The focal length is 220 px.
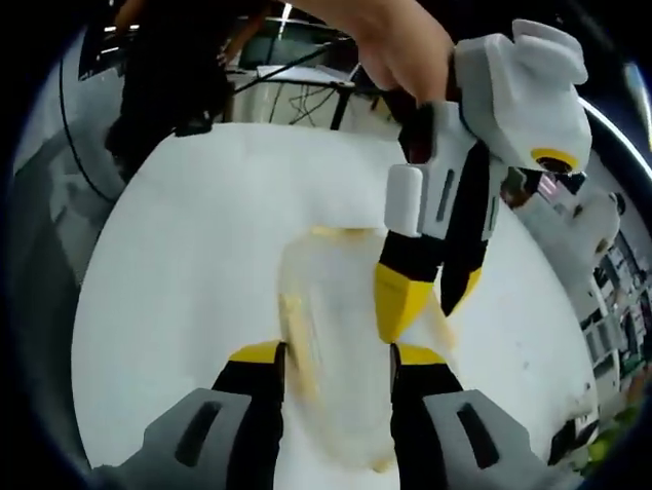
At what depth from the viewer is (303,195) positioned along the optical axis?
0.318 m

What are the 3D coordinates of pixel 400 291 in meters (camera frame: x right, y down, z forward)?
(0.036, 0.022, 0.099)

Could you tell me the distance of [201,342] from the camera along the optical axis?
152mm

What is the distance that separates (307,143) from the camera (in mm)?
457

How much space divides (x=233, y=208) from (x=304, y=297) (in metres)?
0.153

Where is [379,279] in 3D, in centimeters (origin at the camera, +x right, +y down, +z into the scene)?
(2.8, 1.8, 11.1)

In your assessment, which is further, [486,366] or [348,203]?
[348,203]

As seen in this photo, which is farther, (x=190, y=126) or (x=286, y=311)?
(x=190, y=126)

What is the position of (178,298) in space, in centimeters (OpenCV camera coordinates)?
(-14.3, 5.0, 17.0)

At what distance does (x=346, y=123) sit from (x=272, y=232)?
3.422 meters

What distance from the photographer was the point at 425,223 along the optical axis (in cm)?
8.5

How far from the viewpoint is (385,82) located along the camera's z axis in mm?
105

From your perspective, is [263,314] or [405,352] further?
[263,314]

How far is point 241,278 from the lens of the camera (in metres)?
0.205

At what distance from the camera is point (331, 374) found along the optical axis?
164 millimetres

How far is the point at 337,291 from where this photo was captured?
0.223m

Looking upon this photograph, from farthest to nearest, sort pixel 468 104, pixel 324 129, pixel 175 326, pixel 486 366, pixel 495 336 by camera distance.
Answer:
pixel 324 129 → pixel 495 336 → pixel 486 366 → pixel 175 326 → pixel 468 104

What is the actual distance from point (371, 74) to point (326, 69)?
70.2cm

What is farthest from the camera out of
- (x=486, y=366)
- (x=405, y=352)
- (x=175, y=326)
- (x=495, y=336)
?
(x=495, y=336)

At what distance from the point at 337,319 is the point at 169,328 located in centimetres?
16.1

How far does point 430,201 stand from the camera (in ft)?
0.270

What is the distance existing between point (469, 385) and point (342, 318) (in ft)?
0.583

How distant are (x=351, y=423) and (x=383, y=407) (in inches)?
1.32
